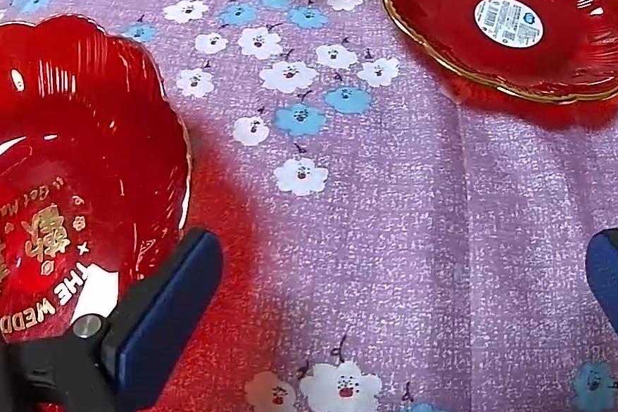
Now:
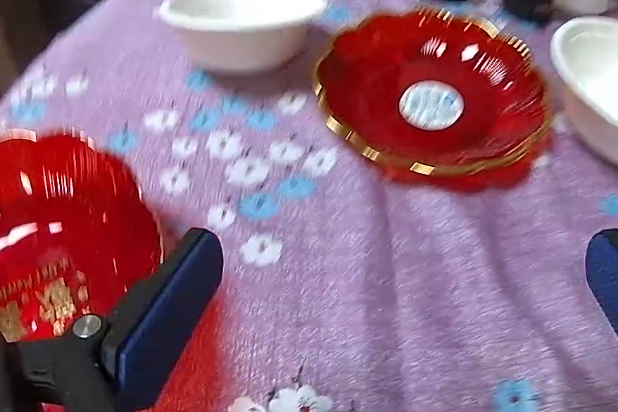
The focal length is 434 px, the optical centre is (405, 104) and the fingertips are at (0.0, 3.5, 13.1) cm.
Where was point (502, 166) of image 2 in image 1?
[593, 101]
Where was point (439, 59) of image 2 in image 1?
out of view
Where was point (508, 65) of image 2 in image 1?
out of view
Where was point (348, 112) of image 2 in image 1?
[416, 15]
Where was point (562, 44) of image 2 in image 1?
out of view
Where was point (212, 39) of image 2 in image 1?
out of view
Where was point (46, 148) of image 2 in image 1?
[44, 36]
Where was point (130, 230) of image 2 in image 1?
[143, 140]
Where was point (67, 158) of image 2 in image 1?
[71, 50]
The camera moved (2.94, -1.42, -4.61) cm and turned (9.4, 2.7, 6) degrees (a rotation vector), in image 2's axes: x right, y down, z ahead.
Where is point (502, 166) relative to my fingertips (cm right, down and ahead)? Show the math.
Match in image 1: (593, 101)
Lens distortion: too large to triangulate
Depth ≈ 24.9 cm
Right of the camera ≈ 5.7 cm
Down from the camera ≈ 3.7 cm
Offset = (right, down, depth) − fingertips = (5.7, 3.7, 24.9) − (0.0, 3.5, 13.1) = (5.7, 0.2, 11.8) cm
If I closed now, would that point be between the fingertips? no
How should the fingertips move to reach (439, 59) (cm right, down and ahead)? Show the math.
Match in image 1: out of view, so can't triangulate
Depth ≈ 34.4 cm
Right of the camera = (x − centre x) × depth / focal length = (439 − 405) × 34.4 / 434 = 2.7 cm
Down from the camera = (y − centre y) × depth / focal length = (59 − 104) × 34.4 / 434 = -3.6 cm
Offset = (right, down, depth) − fingertips = (2.7, -3.6, 34.4) − (0.0, 3.5, 13.1) = (2.7, -7.1, 21.3) cm
If I closed now, would that point be between the fingertips? no
